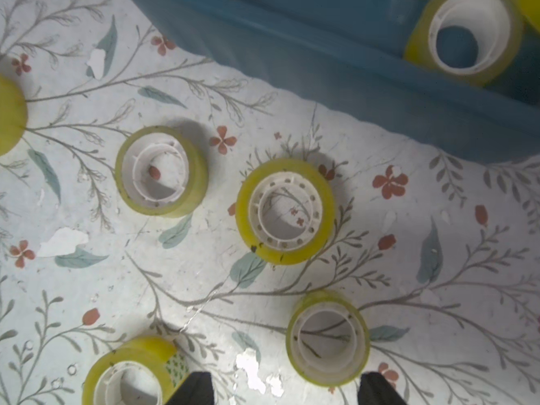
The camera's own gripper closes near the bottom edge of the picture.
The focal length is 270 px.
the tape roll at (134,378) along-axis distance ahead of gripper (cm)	4.2
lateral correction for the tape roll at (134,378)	left
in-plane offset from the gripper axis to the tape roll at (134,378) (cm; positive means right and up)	[-8.6, -5.0]
